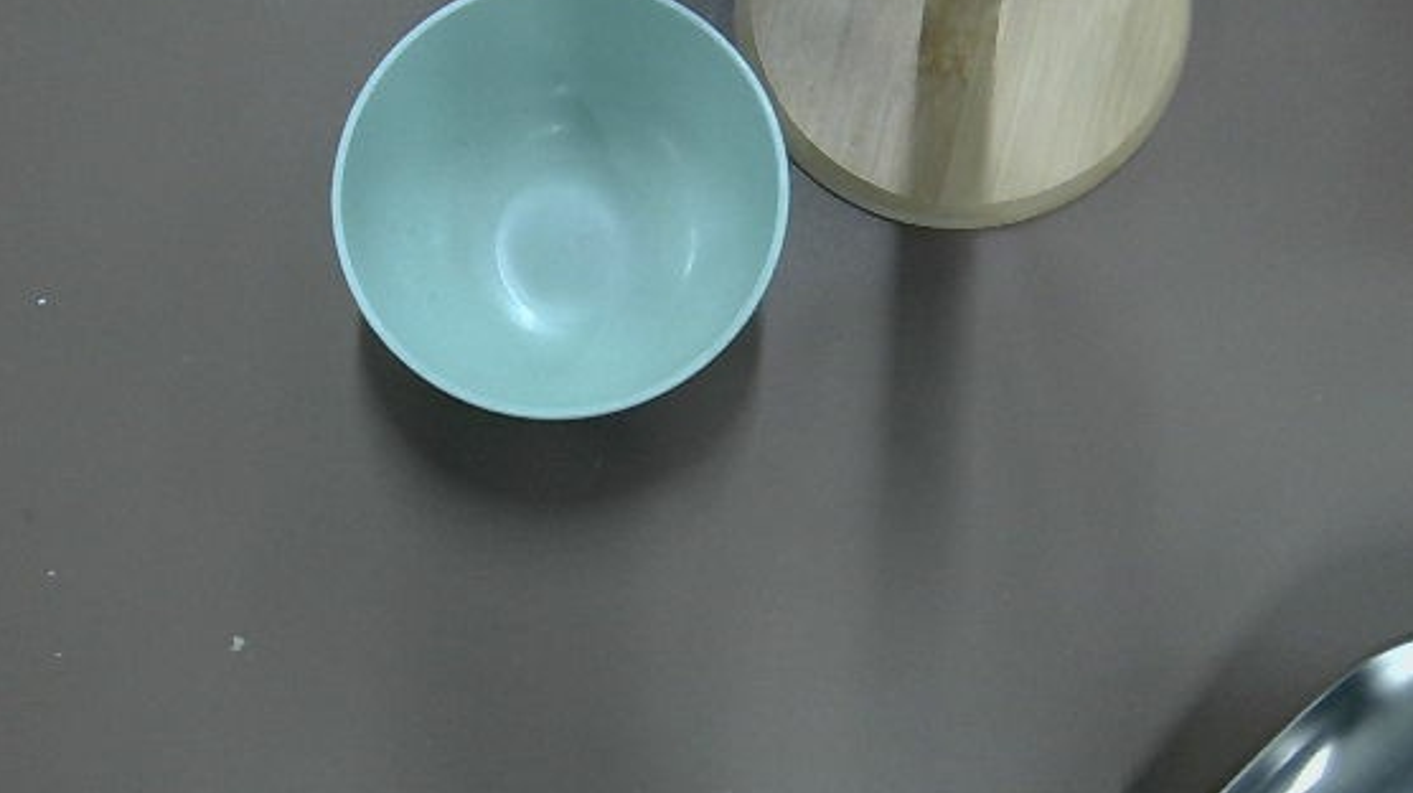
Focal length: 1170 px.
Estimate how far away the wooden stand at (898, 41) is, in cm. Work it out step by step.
Real size ≈ 14.6 cm
Edge pixels: (743, 41), (1185, 41)
Size in the image = 1185 - 743 = 442 px
Depth = focal length * real size / size in the image = 1170 * 14.6 / 442 = 38.6 cm
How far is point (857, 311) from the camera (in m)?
0.393
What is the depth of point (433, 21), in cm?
35.1
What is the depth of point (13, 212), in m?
0.411
